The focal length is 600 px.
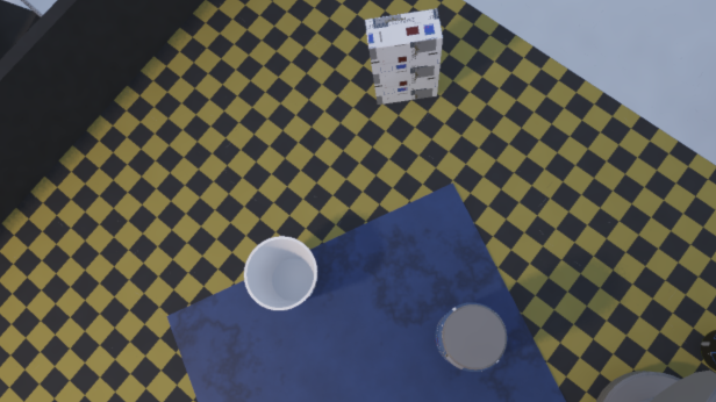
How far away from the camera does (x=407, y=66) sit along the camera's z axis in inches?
30.02

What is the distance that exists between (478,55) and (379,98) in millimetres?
162

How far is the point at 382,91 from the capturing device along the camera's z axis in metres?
0.827

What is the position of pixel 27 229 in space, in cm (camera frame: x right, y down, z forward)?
(-47.7, 4.1, 87.7)

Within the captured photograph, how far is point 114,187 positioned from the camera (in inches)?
34.64

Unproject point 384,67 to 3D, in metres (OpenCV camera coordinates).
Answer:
(0.033, -0.167, 0.758)

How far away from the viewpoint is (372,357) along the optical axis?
79.2 centimetres

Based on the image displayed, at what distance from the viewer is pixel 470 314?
0.653m

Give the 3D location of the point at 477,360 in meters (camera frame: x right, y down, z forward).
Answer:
(0.127, 0.170, 0.641)

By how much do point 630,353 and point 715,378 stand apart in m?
0.198

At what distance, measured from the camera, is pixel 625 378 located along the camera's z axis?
73.3 centimetres

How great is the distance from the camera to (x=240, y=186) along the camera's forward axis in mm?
863

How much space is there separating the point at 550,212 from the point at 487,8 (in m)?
1.226

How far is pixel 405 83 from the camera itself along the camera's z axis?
2.657 ft

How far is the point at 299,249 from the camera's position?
776mm
